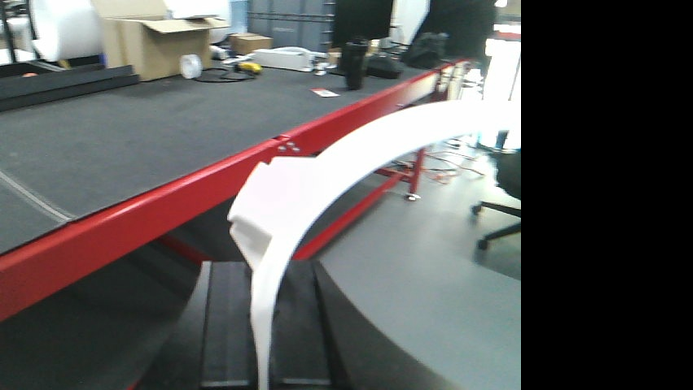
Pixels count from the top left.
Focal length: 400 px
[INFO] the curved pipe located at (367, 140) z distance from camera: 118 millimetres
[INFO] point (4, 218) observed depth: 741 millimetres
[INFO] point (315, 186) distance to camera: 106 millimetres
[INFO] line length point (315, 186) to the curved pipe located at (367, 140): 24 millimetres
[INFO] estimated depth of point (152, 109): 1352 millimetres
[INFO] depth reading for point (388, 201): 2231 millimetres
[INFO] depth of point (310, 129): 1189 millimetres
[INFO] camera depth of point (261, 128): 1173 millimetres
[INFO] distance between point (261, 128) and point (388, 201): 1296 millimetres
